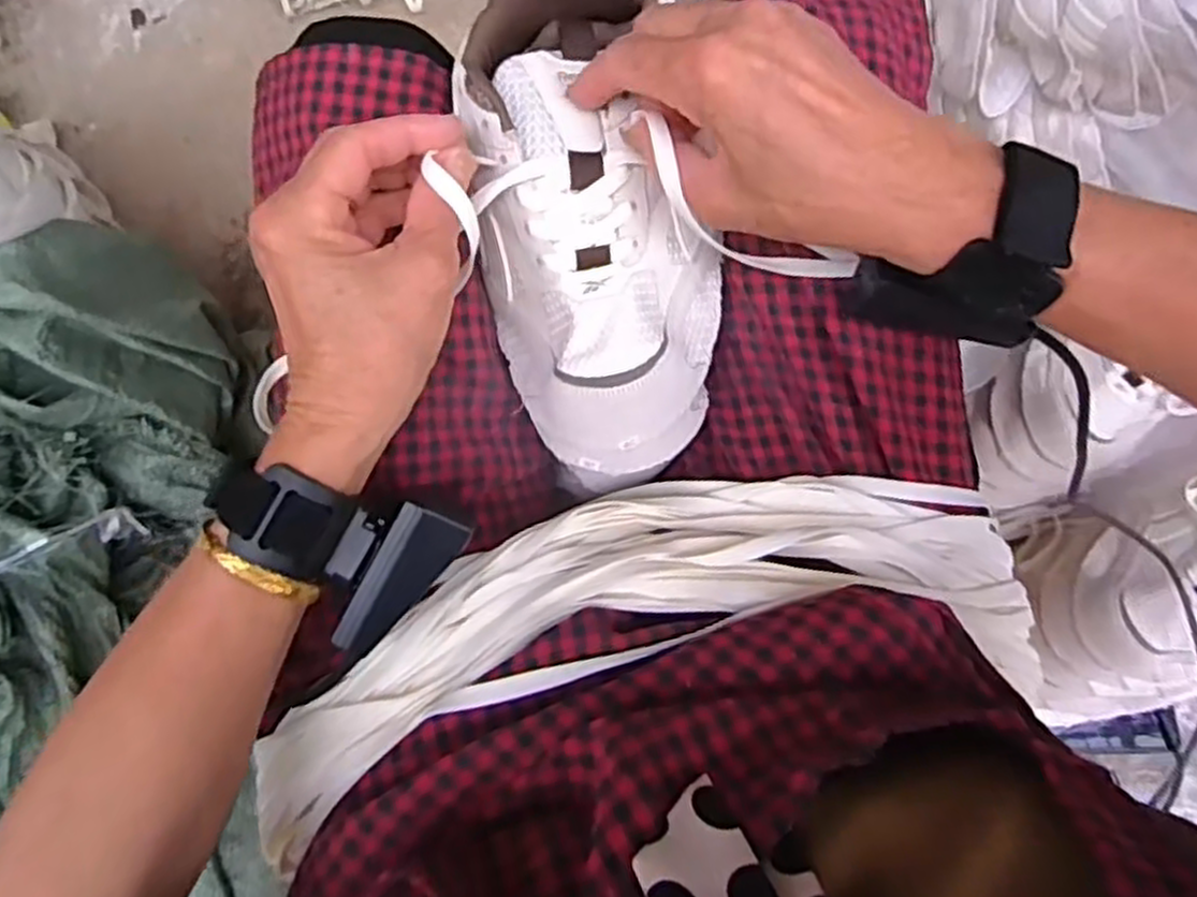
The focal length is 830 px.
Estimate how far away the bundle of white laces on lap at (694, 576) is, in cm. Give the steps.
Edge pixels: (256, 742), (1012, 560)
Physical size ~ 34.8 cm
Size in pixels = sqrt((1012 - 256)**2 + (742 - 560)**2) = 778 px
Depth = focal length * physical size / size in pixels = 830 * 34.8 / 778 = 37.1 cm
